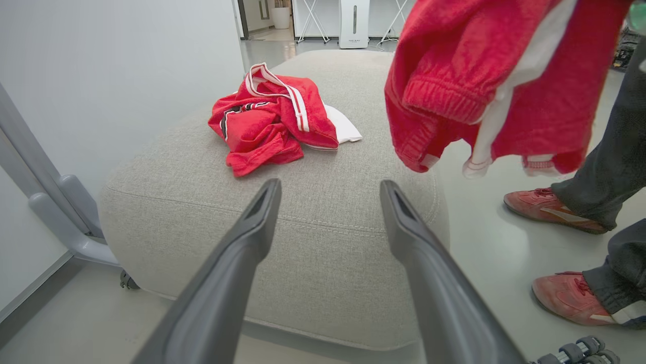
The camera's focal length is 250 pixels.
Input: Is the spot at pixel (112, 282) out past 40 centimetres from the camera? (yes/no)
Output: yes
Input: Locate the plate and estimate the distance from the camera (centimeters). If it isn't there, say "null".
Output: null
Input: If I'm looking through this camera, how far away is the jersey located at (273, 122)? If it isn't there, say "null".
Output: ~36.5 centimetres
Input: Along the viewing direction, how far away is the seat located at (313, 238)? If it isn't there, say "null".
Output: ~29.4 centimetres
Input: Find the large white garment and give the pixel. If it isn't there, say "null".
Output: null
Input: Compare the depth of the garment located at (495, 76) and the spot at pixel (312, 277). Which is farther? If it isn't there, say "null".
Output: the spot at pixel (312, 277)
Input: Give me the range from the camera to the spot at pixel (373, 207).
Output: ~29.9 centimetres
